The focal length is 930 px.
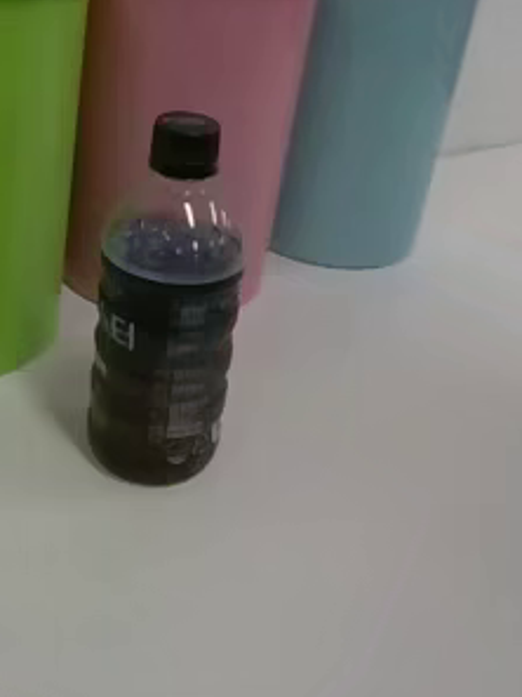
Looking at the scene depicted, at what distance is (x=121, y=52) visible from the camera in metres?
0.514

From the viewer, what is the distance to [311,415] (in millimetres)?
545

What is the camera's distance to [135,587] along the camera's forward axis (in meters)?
0.418

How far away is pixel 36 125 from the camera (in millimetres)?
462

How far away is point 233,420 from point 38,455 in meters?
0.111

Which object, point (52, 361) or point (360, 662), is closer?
point (360, 662)

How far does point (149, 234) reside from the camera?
40.9 centimetres

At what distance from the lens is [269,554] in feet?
1.461

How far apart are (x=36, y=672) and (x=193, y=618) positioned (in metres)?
0.069

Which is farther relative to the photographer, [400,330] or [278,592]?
[400,330]

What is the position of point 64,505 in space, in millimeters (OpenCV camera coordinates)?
(-95, 74, 455)

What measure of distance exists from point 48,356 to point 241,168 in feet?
0.536

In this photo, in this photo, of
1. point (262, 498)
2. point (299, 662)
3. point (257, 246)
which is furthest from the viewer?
point (257, 246)

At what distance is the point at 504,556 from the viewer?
0.465 metres

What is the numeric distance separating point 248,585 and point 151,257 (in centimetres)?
15.2

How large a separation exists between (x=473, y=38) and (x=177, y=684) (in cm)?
69.6

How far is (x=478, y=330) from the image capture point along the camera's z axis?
2.158 ft

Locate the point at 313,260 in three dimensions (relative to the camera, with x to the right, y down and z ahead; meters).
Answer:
(0.040, -0.069, 0.709)

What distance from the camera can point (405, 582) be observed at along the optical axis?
1.451ft

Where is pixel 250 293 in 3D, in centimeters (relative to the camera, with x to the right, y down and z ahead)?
(-0.8, -4.0, 64.3)

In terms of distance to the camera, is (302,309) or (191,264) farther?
(302,309)

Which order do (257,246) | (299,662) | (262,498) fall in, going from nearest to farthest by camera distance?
(299,662) < (262,498) < (257,246)

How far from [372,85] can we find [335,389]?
215 mm
